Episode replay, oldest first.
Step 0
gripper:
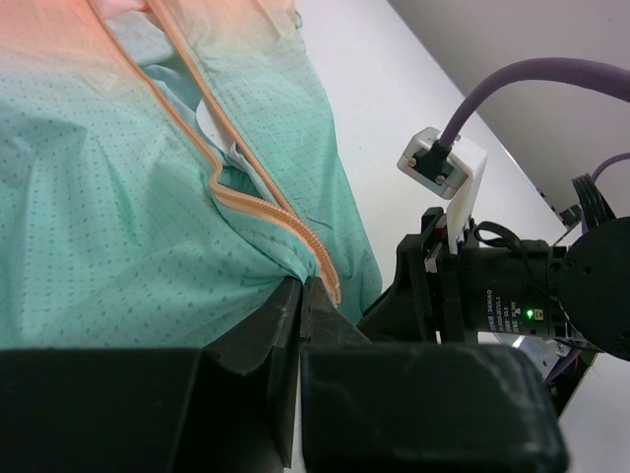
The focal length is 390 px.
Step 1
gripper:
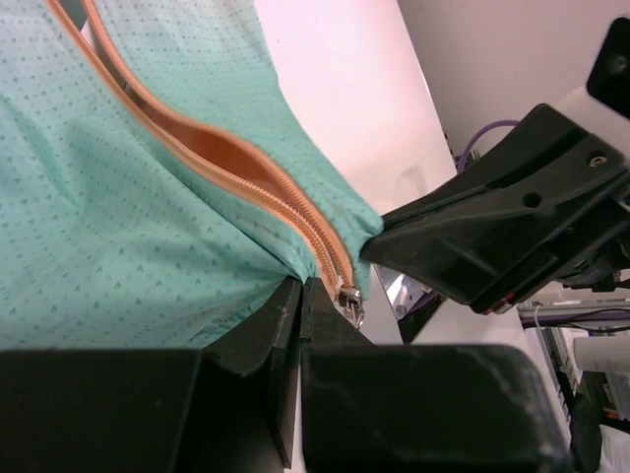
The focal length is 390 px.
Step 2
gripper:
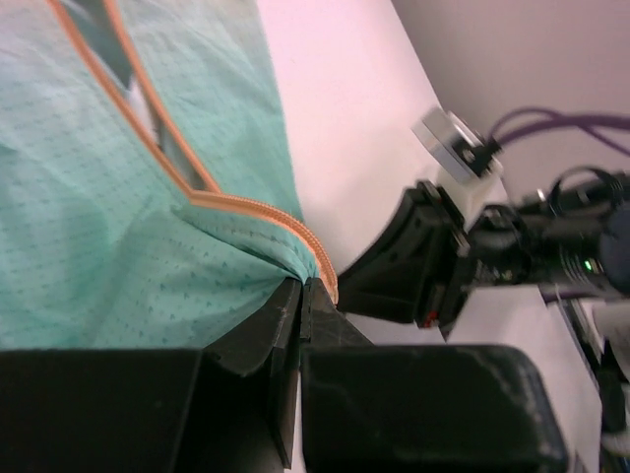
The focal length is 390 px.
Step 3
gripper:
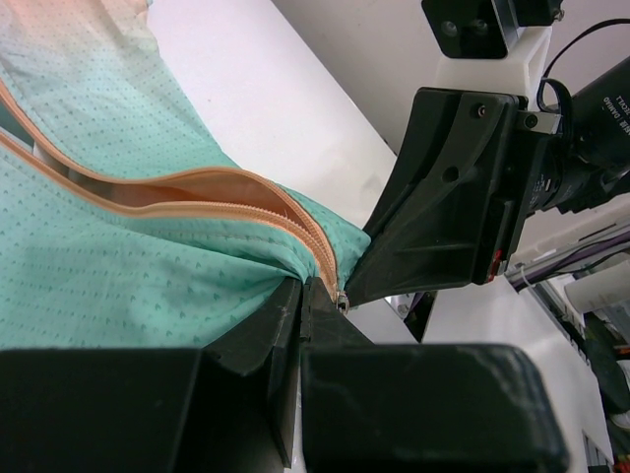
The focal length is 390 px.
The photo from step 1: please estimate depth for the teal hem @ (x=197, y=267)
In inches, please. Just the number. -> 6.6
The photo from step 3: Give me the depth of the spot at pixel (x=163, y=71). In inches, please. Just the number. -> 13.6
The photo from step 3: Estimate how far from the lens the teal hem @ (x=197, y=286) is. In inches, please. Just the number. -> 6.0
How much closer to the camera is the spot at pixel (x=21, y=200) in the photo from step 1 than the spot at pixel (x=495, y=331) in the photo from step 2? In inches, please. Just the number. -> 14.2
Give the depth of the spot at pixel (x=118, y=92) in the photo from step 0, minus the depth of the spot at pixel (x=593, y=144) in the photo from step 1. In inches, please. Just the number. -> 6.2
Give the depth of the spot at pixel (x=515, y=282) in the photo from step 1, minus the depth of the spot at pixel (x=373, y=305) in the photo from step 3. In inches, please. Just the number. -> -8.6
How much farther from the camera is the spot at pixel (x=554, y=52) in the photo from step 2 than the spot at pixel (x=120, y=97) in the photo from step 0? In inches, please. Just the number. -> 9.0
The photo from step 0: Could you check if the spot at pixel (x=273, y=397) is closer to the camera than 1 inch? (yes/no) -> No.
